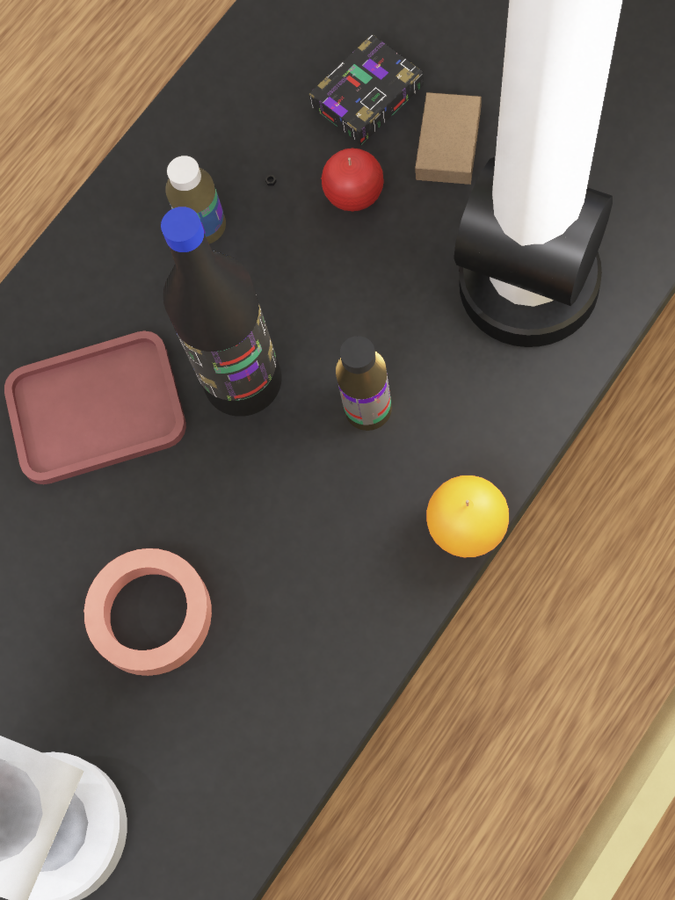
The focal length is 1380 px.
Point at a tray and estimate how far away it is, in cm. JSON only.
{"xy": [94, 408], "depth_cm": 132.8}
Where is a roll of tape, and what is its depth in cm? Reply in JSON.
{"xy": [112, 585], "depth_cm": 124.4}
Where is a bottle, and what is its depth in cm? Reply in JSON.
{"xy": [195, 195], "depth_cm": 130.6}
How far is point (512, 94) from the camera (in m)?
1.040
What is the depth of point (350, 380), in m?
1.202
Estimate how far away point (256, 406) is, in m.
1.300
